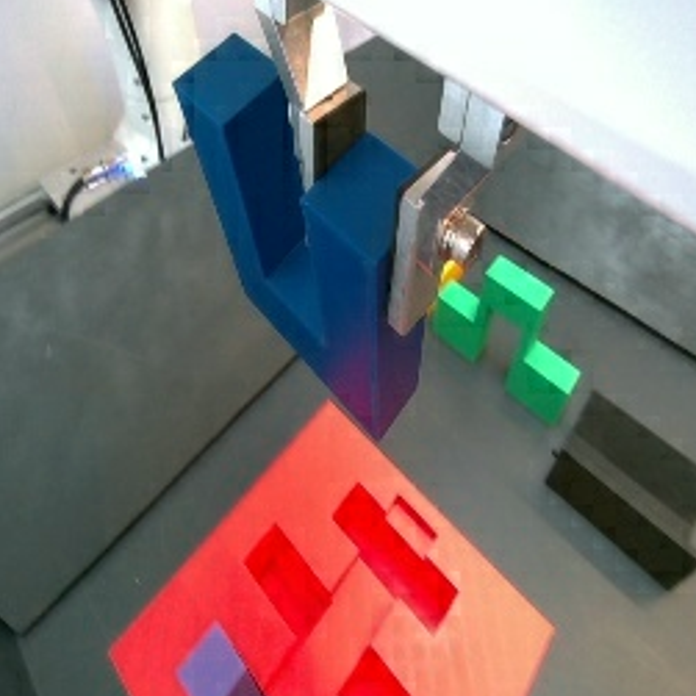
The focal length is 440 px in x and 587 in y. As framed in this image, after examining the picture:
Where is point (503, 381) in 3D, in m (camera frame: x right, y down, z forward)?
(0.178, 0.029, 0.499)

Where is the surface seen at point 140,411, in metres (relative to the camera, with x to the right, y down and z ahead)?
(-0.200, 0.046, 0.412)

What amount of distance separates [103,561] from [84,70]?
59.8 centimetres

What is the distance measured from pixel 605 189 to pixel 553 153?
7.7cm

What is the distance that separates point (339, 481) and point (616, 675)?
25.1 cm

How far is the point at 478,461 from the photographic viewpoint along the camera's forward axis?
0.447 metres

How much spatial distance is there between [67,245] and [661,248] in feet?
2.134

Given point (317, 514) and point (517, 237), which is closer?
point (317, 514)

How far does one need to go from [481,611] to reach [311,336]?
0.225m

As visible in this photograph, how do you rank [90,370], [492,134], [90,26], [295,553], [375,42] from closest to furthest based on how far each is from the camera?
[492,134] → [295,553] → [90,370] → [375,42] → [90,26]

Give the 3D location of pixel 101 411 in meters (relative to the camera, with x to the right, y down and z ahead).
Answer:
(-0.227, 0.044, 0.394)

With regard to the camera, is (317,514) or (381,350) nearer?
(381,350)

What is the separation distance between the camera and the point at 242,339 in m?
0.472

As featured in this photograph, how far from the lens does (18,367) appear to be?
0.359 m

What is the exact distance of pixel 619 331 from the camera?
0.539 metres

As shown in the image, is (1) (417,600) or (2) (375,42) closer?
(1) (417,600)

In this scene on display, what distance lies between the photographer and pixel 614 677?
0.348 meters

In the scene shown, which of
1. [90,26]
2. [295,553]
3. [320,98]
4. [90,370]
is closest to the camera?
[320,98]

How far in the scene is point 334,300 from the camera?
0.159 m

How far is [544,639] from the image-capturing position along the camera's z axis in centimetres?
31.2

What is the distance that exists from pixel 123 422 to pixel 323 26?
366 mm

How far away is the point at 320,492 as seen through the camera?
0.369 meters

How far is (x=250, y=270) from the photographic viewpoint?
0.705ft
